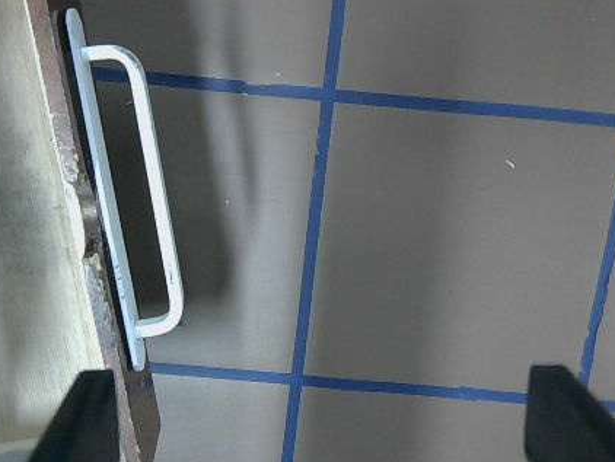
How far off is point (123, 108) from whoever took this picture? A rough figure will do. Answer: 51 centimeters
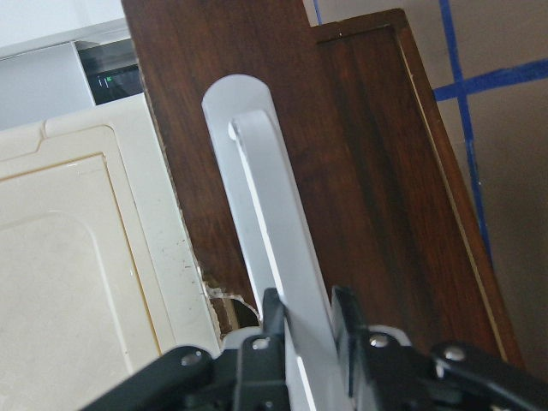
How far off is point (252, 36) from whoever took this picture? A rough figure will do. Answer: 17 centimeters
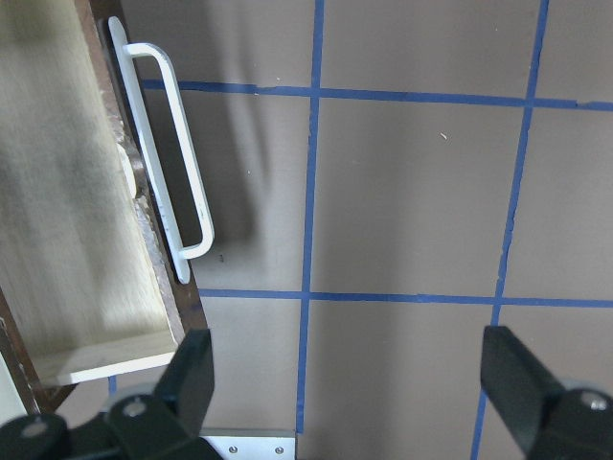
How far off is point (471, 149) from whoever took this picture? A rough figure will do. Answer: 51 centimeters
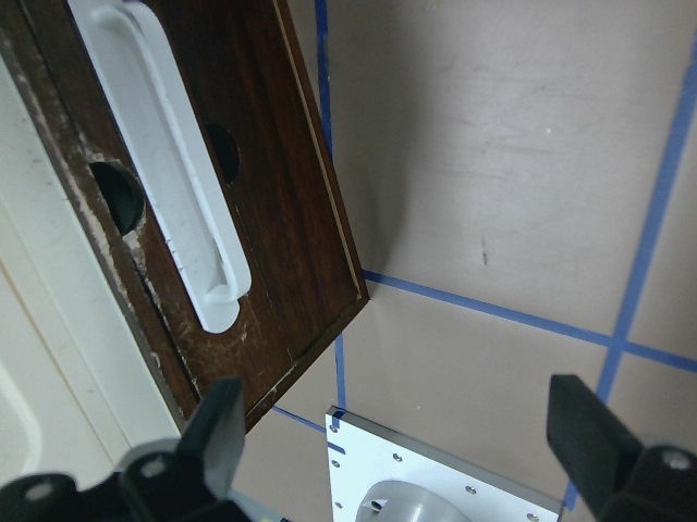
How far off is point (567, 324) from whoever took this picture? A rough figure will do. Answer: 38 centimeters
